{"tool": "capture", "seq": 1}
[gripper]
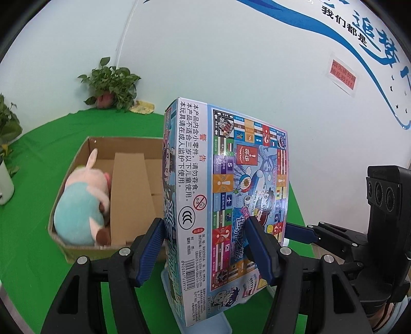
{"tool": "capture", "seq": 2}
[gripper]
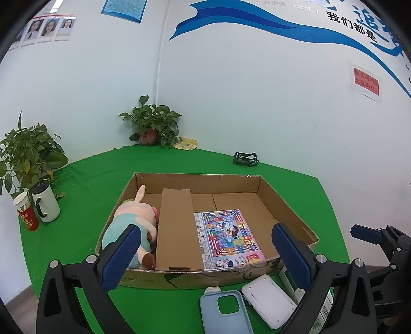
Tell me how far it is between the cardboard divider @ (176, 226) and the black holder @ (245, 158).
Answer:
About 84.1 cm
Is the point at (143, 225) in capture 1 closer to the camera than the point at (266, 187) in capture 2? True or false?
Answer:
True
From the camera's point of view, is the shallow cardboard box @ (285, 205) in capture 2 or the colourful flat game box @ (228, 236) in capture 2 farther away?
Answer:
The shallow cardboard box
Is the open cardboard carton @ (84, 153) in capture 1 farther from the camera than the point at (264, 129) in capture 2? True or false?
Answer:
False
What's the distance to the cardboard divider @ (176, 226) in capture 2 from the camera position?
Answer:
About 34.0 cm
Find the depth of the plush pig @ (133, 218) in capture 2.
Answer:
About 29.3 cm
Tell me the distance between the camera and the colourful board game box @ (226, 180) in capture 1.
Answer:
About 10.6 cm
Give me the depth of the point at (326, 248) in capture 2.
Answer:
About 35.4 cm
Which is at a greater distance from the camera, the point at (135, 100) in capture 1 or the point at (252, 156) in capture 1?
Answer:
The point at (135, 100) in capture 1
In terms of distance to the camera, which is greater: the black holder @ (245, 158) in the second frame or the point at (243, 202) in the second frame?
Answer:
The black holder @ (245, 158) in the second frame
